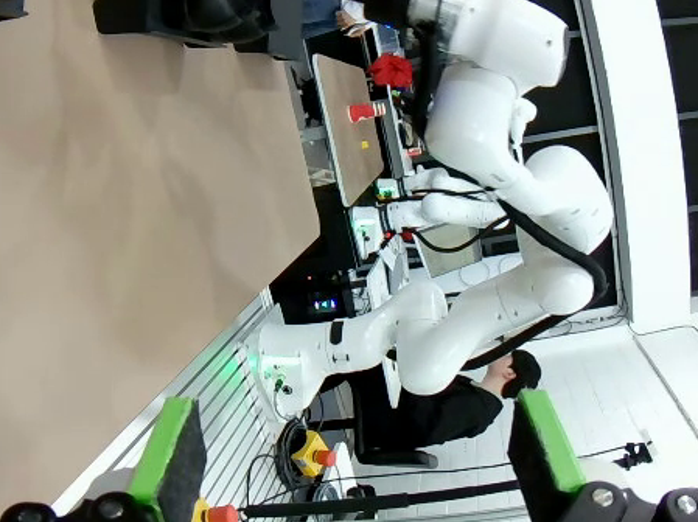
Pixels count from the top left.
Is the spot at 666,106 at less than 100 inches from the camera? no
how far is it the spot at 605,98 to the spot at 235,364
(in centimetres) 356.3 centimetres
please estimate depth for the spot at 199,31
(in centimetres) 61.6 centimetres
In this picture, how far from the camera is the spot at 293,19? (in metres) 1.021 metres
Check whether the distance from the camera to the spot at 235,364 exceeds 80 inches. no
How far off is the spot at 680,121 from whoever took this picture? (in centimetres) 348.8 centimetres
